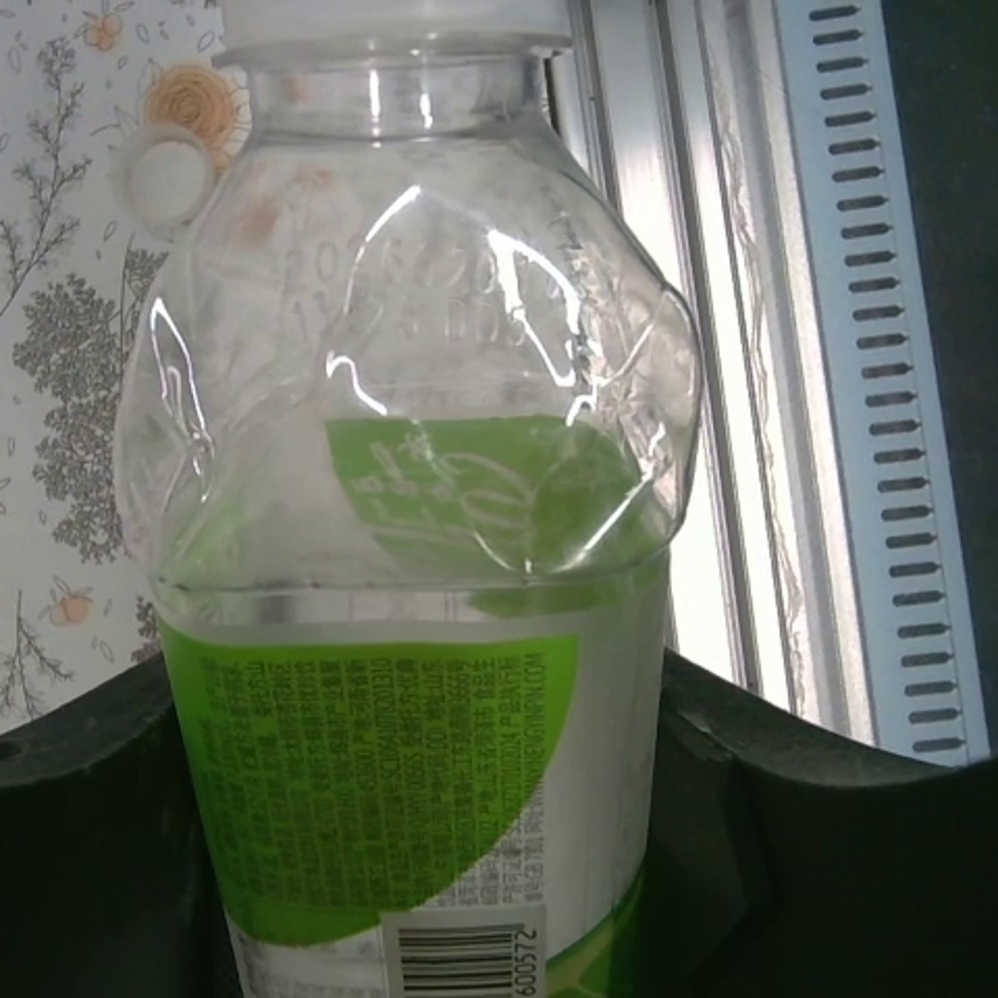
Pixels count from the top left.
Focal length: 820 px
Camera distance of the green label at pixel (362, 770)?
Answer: Looks like 7.5 cm.
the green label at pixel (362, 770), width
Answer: My estimate is 3.5 cm.
